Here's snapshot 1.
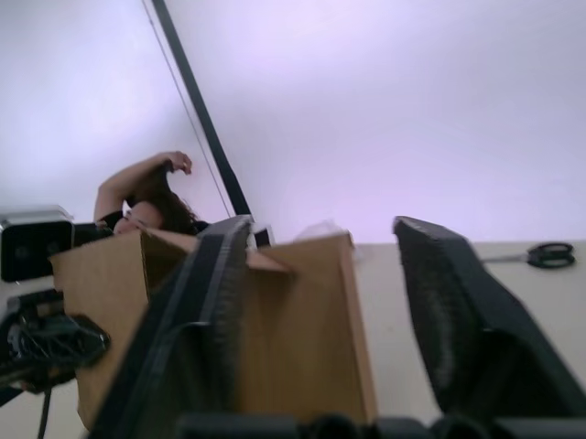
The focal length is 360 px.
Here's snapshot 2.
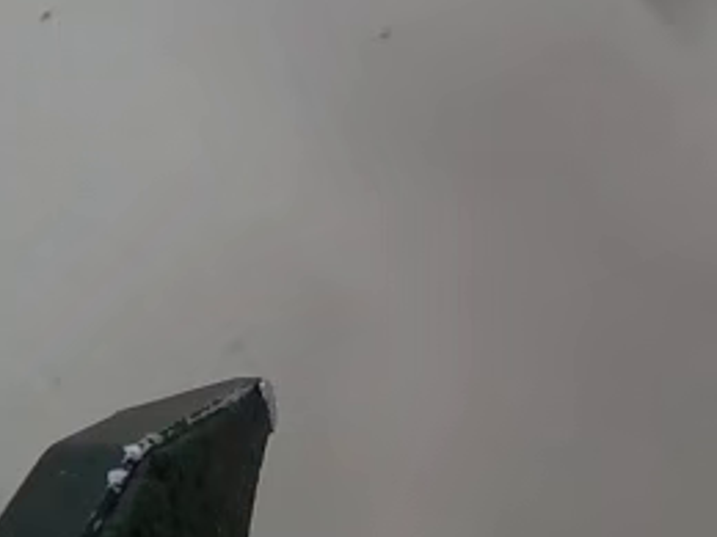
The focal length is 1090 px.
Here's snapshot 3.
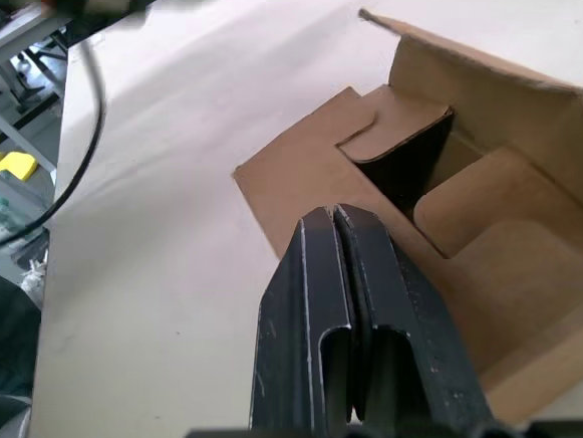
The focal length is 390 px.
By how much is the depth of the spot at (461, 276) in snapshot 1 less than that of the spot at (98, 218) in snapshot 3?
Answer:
8.1 inches
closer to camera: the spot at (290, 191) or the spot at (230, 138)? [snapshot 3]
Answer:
The spot at (290, 191)
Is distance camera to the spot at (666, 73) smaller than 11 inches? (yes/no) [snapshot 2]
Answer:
Yes
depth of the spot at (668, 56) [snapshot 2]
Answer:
About 6.8 inches
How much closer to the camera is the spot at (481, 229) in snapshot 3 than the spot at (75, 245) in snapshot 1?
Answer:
5.9 inches
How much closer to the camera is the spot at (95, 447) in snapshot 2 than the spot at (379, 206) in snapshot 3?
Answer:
1.2 inches
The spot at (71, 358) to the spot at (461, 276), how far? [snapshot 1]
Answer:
About 7.8 inches
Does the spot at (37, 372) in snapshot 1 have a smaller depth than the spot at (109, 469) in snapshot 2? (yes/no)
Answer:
No
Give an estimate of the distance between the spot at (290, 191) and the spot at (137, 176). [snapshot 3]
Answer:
About 7.6 inches
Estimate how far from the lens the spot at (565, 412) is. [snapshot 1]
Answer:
About 2.4 inches
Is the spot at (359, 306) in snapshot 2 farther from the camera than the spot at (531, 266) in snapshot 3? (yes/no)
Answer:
Yes
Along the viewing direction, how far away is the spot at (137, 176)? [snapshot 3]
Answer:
About 11.3 inches
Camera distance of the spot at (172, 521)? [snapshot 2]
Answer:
About 3.1 inches
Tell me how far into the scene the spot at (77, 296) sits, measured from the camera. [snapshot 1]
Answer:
About 7.7 inches
